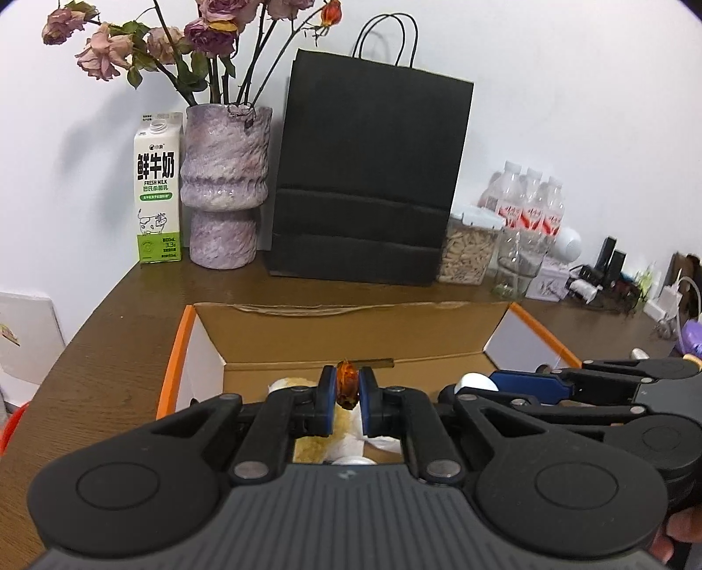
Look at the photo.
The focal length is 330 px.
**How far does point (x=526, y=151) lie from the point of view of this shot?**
approx. 53.8 centimeters

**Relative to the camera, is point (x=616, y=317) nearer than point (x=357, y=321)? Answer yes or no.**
no

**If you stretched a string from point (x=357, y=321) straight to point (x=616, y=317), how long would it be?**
approx. 61.5 centimeters

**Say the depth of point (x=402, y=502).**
approx. 4.9 centimeters

